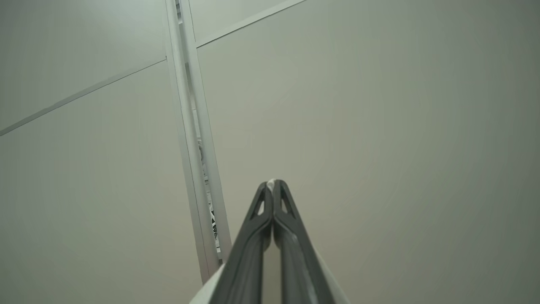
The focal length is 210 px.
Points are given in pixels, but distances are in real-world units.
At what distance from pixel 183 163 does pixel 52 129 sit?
41.6 cm

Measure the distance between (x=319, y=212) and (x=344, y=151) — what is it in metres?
0.114

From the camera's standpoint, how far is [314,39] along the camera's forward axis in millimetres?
387

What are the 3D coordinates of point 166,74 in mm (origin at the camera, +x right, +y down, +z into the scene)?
(-230, -210, 458)

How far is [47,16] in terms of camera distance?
568 mm

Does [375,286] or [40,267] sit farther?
[40,267]

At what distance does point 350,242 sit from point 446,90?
29.4cm

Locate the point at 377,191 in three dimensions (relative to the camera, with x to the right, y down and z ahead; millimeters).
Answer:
(178, 36, 346)

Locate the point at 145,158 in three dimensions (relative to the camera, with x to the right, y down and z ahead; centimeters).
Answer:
(-27.4, -2.4, 45.4)

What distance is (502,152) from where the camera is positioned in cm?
30.6

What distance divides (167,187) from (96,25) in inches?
19.19

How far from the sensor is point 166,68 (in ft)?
1.514

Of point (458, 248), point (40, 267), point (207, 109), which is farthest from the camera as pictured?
point (40, 267)

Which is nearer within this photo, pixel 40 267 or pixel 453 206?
pixel 453 206

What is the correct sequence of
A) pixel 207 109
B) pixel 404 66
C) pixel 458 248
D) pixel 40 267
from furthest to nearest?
pixel 40 267, pixel 207 109, pixel 404 66, pixel 458 248

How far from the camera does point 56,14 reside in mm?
562

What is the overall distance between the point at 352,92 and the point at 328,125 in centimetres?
7.0

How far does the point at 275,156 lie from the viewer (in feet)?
1.259

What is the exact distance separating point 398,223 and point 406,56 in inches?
11.03

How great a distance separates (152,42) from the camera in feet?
1.561

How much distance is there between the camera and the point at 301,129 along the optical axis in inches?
14.85

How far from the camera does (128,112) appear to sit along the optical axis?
1.554 feet

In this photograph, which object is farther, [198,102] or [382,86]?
[198,102]
